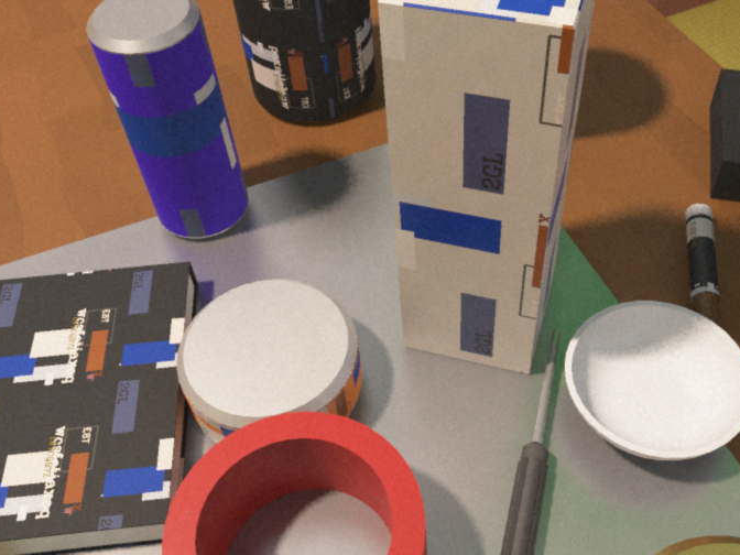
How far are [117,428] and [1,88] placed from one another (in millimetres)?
318

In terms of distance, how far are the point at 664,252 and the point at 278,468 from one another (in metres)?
0.245

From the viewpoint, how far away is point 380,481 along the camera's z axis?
341 millimetres

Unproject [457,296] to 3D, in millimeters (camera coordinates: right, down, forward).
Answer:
(40, 9, 389)

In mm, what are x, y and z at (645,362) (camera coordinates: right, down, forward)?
(136, 42, 414)

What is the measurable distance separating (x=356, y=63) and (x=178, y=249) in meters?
0.159

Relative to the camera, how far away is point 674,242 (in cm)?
47.0

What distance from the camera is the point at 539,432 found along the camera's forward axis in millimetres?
389

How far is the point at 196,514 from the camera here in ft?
1.100

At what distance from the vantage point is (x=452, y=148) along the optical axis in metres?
0.319

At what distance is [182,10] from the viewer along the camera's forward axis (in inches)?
15.87

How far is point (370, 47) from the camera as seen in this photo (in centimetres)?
54.0

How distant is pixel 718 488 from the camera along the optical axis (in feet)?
1.228

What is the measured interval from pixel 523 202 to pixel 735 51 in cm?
194.2

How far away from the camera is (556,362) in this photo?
42.3 cm

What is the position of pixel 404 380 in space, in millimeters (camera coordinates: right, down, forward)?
(17, 51, 423)
